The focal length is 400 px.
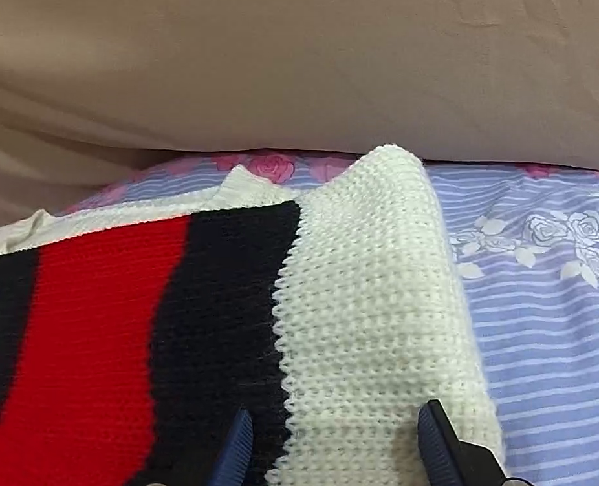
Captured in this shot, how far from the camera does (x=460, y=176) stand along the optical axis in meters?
0.269

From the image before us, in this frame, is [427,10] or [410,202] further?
[427,10]

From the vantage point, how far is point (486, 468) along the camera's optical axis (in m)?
0.078

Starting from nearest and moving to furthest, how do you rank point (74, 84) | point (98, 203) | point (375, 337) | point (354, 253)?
point (375, 337) → point (354, 253) → point (74, 84) → point (98, 203)

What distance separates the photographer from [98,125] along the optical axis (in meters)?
0.305

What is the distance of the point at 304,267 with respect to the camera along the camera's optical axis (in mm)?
170

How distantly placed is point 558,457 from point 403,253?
0.101m

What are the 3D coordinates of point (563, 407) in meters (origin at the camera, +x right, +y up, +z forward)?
(0.106, -0.062, 0.128)

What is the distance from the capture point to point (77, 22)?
0.727ft

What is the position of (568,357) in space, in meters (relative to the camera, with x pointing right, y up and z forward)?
(0.118, -0.045, 0.143)

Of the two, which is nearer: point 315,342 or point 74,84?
point 315,342

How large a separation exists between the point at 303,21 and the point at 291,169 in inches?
4.79

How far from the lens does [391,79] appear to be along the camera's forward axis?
9.32 inches

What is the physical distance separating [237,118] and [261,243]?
13.1cm

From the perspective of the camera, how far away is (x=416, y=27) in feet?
0.684

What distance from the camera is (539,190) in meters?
0.234

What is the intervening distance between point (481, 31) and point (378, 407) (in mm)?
214

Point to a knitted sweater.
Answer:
[77, 335]
